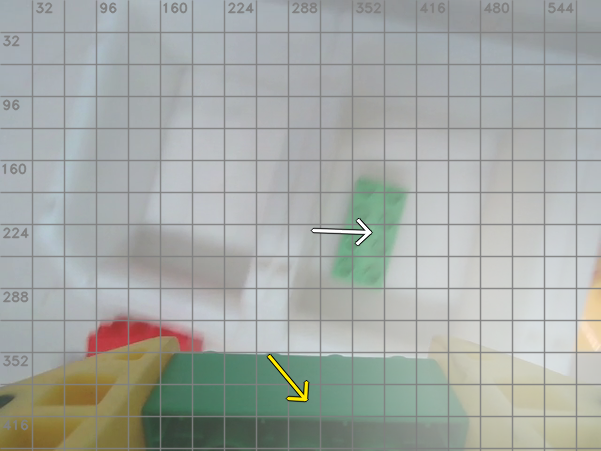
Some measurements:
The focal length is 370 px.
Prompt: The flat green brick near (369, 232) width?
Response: around 32 mm

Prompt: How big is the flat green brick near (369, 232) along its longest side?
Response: around 64 mm

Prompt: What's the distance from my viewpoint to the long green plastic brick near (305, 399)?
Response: around 67 mm

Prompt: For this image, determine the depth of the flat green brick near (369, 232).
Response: around 221 mm

